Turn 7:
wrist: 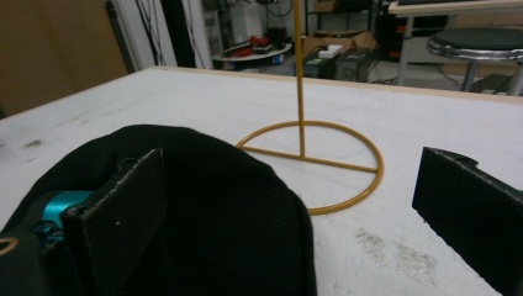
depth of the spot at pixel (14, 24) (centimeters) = 135.3
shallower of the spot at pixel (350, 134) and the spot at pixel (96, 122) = spot at pixel (350, 134)
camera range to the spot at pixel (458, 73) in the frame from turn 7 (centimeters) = 221.7
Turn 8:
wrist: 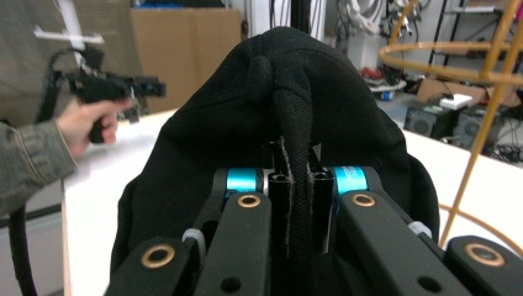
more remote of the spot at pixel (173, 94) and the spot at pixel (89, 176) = spot at pixel (173, 94)
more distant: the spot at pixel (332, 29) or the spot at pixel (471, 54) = spot at pixel (332, 29)
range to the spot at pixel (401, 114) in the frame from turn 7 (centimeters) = 34.1
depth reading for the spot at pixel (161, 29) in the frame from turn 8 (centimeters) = 165.9
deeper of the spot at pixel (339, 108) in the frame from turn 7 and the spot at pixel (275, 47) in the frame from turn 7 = spot at pixel (275, 47) in the frame from turn 7
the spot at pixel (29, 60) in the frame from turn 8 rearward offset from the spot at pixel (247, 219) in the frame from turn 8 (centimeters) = 225.3
